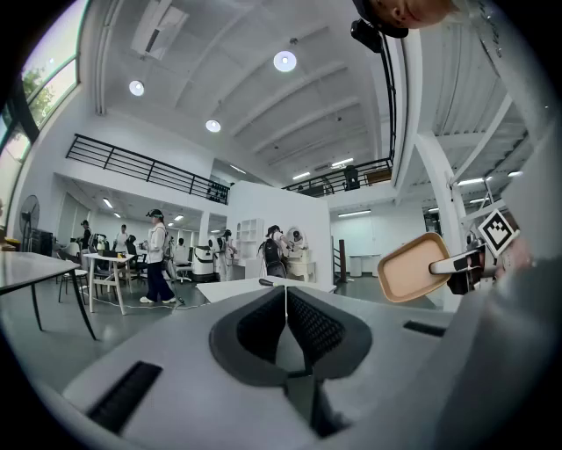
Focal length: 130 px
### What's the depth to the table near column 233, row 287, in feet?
2.7ft

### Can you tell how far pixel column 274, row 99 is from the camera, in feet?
12.0ft

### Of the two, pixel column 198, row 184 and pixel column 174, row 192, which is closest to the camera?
Pixel column 174, row 192

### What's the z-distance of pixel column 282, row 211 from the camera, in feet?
10.8ft

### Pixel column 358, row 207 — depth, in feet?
14.7ft

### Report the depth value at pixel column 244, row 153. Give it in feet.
19.3ft

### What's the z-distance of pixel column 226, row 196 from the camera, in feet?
17.3ft

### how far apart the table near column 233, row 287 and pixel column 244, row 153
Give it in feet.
21.4ft

